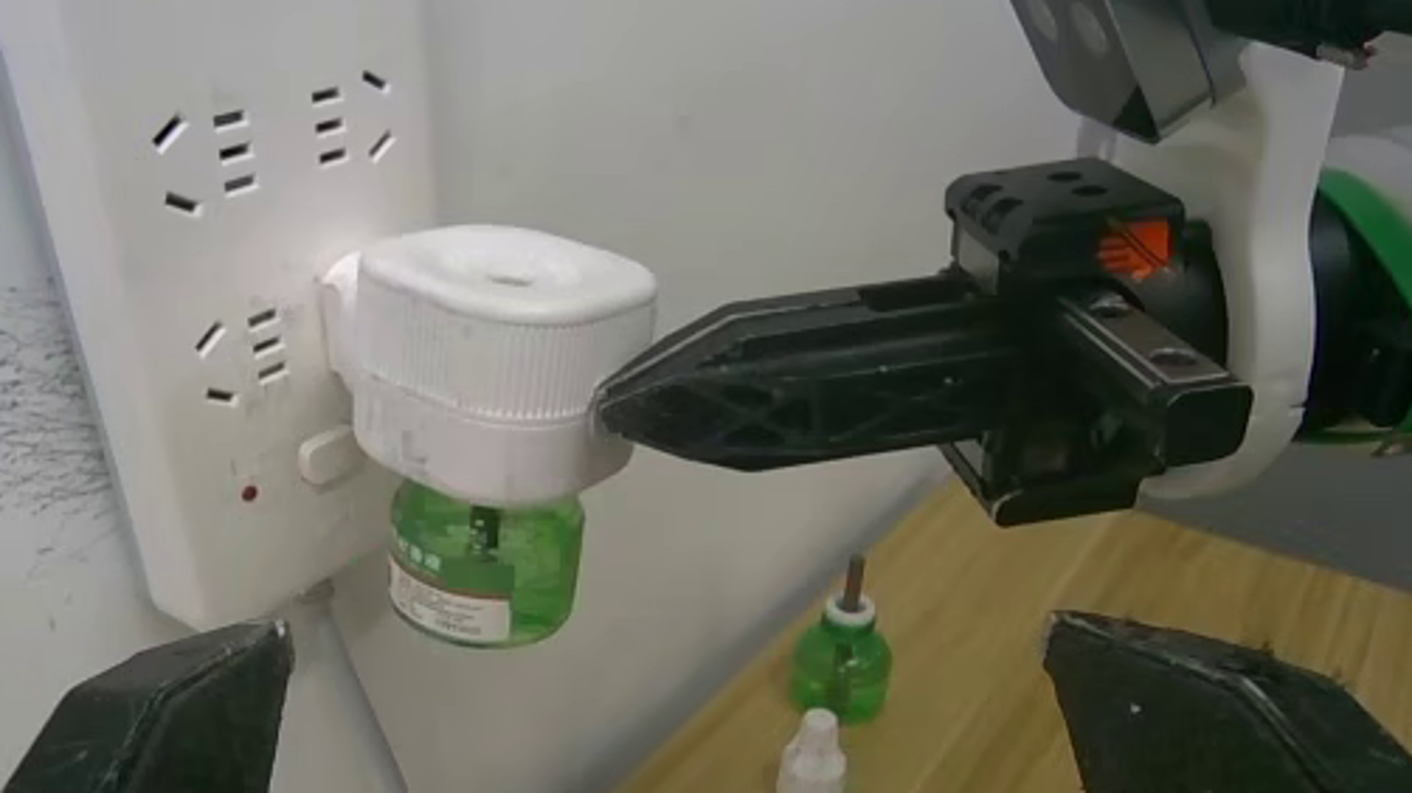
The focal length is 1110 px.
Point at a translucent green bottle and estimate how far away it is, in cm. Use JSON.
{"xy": [485, 558], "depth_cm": 21.2}
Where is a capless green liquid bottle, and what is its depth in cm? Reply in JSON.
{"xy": [836, 670], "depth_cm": 42.3}
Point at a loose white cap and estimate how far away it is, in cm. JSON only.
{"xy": [814, 763], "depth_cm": 38.4}
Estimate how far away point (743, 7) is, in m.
0.343
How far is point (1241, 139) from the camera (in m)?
0.182
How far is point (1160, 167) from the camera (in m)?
0.201
